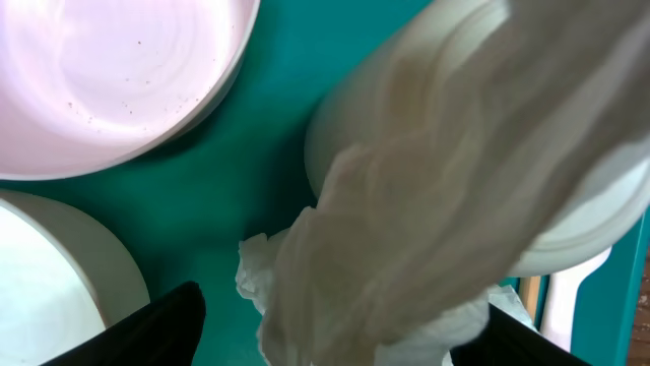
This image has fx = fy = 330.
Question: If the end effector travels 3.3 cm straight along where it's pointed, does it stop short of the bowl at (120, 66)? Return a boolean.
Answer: True

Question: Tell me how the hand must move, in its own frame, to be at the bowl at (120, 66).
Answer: Shift 7.9 cm left, 5.7 cm up and 6.3 cm forward.

